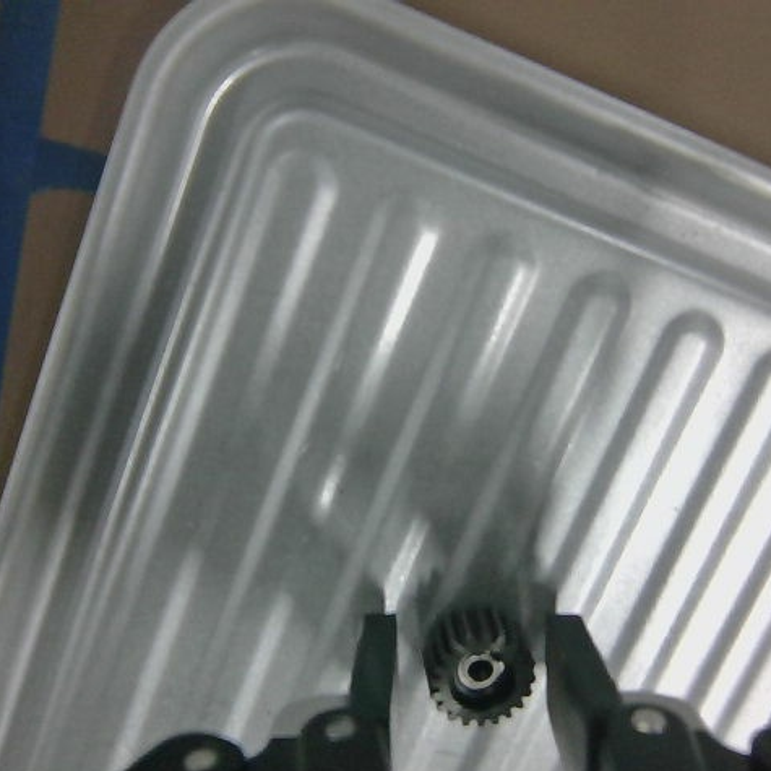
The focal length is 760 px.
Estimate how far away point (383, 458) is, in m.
0.151
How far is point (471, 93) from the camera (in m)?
0.135
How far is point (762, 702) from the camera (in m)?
0.168
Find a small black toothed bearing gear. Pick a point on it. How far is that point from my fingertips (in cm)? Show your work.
Where the fingertips would meet: pixel (471, 661), depth ~ 16.0 cm
Small black toothed bearing gear: pixel (479, 664), depth ~ 15.4 cm
Forward = object depth - fingertip depth = 15.4 - 16.0 = -0.6 cm
Right of the fingertips ~ 0.1 cm
Down from the fingertips ~ -0.2 cm
Distance = sqrt(forward**2 + right**2 + down**2) = sqrt((-0.6)**2 + 0.1**2 + (-0.2)**2) = 0.6 cm
